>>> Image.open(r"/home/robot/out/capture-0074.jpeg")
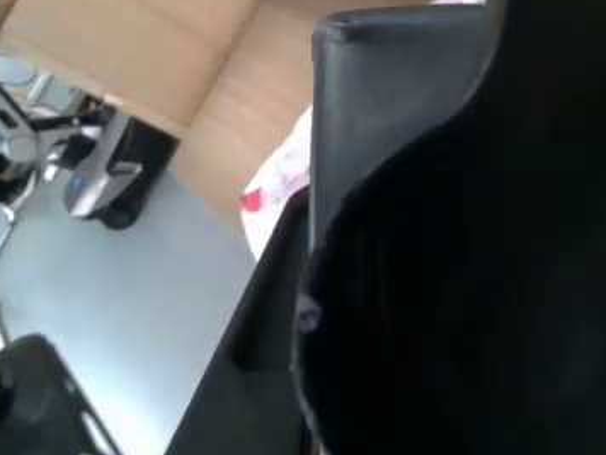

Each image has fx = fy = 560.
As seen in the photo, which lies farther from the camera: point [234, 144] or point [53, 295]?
point [53, 295]
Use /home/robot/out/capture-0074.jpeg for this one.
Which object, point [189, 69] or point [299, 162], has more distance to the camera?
point [189, 69]
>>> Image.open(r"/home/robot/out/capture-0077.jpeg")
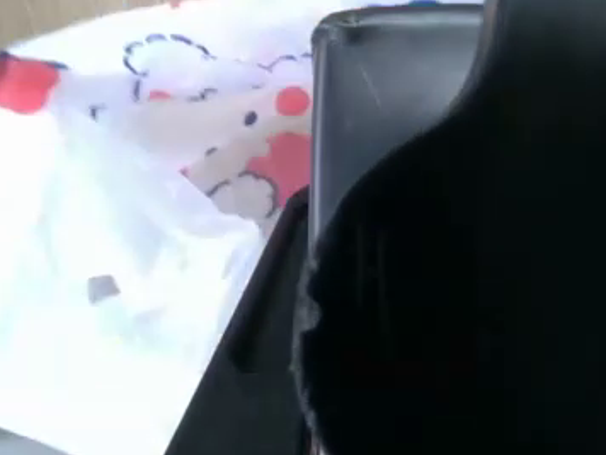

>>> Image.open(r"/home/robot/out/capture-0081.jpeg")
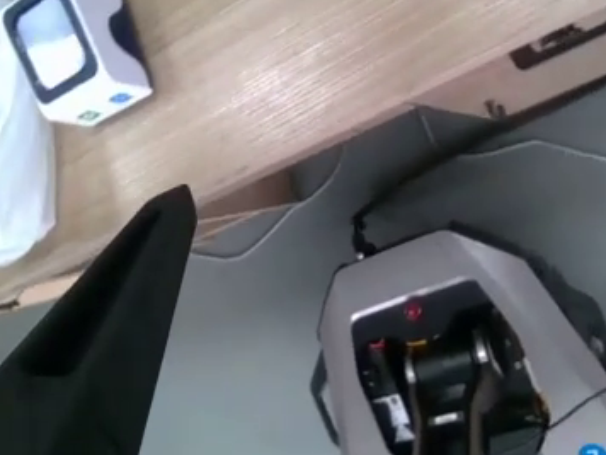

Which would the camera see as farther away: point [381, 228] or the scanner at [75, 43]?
point [381, 228]
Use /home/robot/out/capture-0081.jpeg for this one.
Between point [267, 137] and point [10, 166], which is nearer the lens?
point [267, 137]
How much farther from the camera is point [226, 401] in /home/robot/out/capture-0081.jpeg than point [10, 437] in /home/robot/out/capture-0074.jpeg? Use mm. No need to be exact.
879
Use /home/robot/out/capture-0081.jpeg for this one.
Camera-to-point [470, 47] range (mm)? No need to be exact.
381
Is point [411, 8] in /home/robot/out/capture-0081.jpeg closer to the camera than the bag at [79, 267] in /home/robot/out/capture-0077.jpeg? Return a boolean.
False
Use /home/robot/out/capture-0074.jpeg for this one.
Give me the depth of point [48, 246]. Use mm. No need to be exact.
2504
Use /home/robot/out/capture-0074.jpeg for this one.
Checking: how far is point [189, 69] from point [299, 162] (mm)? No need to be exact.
344
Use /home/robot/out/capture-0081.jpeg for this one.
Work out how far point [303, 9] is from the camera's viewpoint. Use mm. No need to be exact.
445
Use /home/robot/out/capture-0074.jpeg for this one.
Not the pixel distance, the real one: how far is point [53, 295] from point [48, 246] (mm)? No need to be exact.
278
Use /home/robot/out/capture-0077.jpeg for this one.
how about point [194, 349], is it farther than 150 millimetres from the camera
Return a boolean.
True
